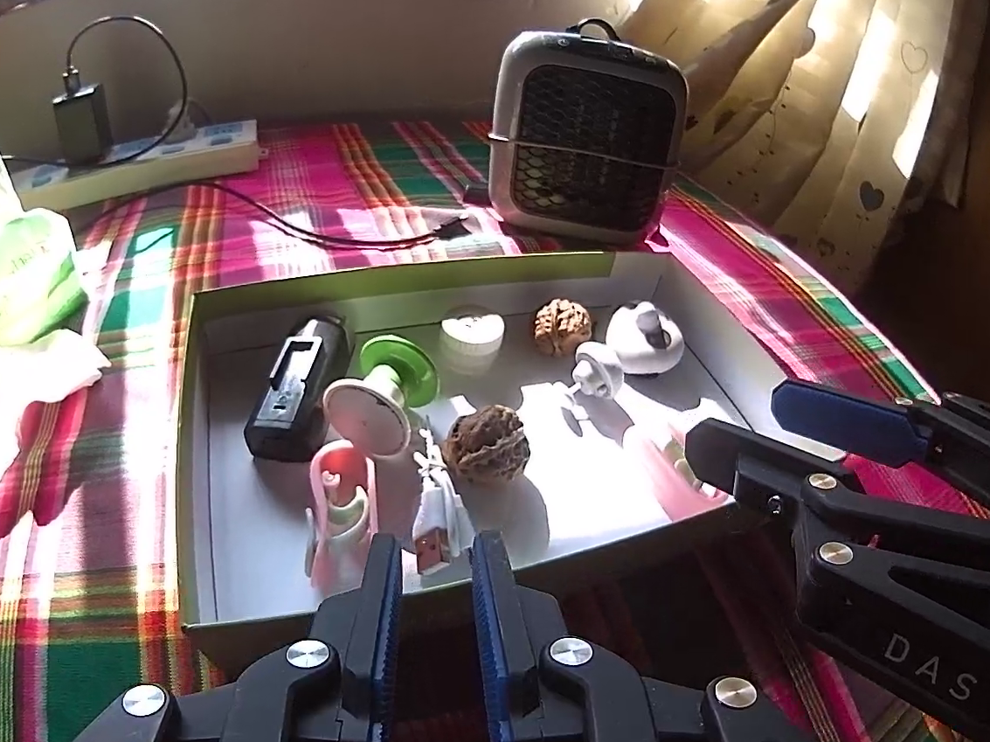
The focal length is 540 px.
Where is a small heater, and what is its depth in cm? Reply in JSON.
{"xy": [587, 114], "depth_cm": 27.0}
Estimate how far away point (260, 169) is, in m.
0.392
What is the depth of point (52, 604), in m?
0.144
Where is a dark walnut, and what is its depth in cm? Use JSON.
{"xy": [563, 323], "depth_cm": 22.8}
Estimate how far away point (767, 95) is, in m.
0.476
